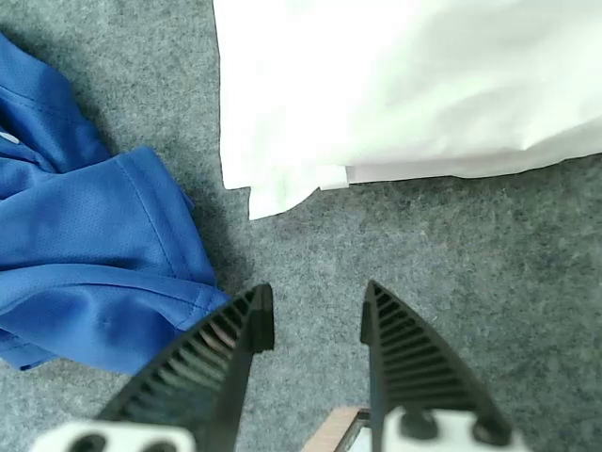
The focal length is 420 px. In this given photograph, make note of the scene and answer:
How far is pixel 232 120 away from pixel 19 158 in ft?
0.325

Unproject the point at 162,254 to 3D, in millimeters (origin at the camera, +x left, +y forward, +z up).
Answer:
(63, 194, -12)

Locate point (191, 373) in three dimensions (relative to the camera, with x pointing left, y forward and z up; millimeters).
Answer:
(23, 91, -31)

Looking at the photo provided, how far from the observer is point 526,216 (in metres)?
0.203

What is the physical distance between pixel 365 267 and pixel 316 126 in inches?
2.93

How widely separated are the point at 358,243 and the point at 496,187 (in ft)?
0.230

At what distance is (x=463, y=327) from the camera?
0.694 ft

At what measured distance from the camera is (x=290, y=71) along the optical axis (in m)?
0.207

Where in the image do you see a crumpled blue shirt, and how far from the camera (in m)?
(86, 255), 0.188 m

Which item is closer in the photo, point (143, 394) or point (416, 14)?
point (143, 394)

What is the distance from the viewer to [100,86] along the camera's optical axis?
0.740 feet

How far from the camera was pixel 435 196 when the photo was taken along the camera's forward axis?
20.7cm

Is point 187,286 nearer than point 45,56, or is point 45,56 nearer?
point 187,286

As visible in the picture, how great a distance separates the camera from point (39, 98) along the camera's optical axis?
7.81 inches

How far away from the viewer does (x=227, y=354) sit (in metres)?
0.098

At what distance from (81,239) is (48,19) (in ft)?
0.418

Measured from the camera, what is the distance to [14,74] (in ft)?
0.635

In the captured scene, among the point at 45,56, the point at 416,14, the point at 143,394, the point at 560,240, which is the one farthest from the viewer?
the point at 45,56
